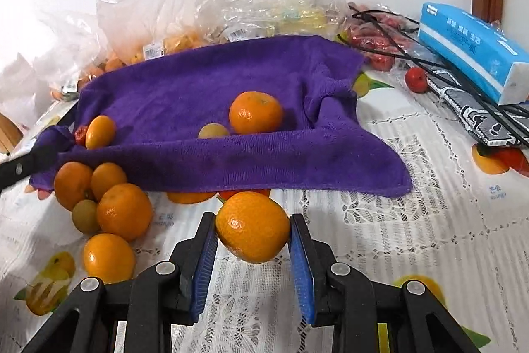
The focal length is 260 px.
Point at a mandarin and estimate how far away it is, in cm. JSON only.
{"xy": [252, 226], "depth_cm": 10.1}
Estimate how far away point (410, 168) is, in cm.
15.9
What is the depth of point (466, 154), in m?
0.150
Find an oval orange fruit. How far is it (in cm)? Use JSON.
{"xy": [100, 132], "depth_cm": 23.3}
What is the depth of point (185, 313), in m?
0.064
